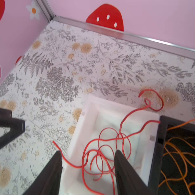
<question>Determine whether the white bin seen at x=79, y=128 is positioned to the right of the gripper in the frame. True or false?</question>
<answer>false</answer>
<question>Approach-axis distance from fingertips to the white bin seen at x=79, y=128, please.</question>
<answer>8.8cm</answer>
